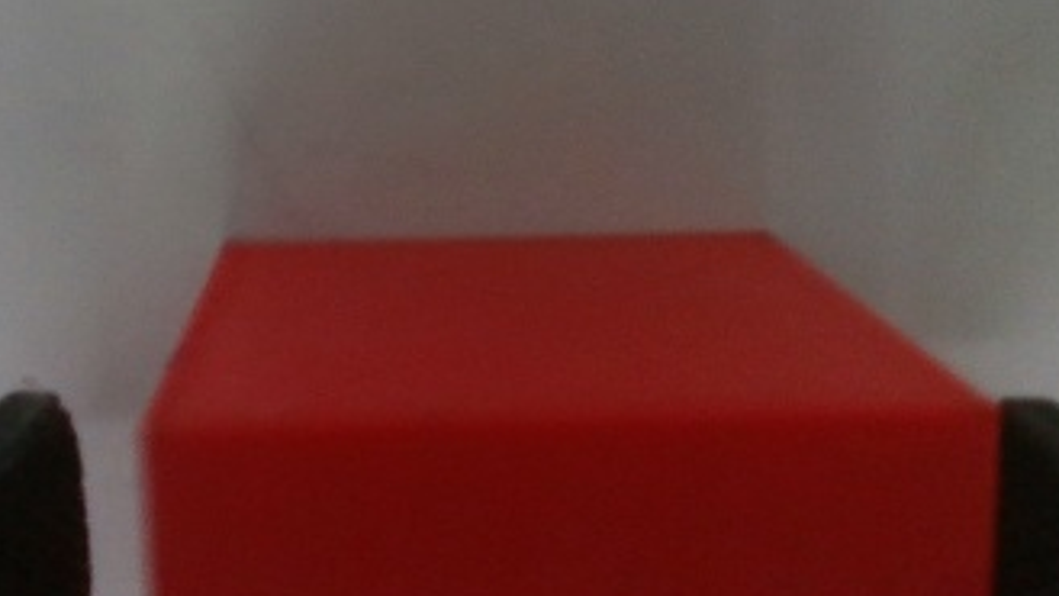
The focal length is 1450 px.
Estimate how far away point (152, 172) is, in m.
0.131
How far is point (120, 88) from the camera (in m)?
0.129
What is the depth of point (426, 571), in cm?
9.2
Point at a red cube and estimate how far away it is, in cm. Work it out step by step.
Location: (571, 475)
Endpoints: (149, 475), (993, 475)
Size in the image = 993 − 149 = 844 px
True size ≈ 5.8 cm
Distance from the camera = focal length × true size ÷ size in the image = 1450 × 5.8 ÷ 844 = 10.0 cm
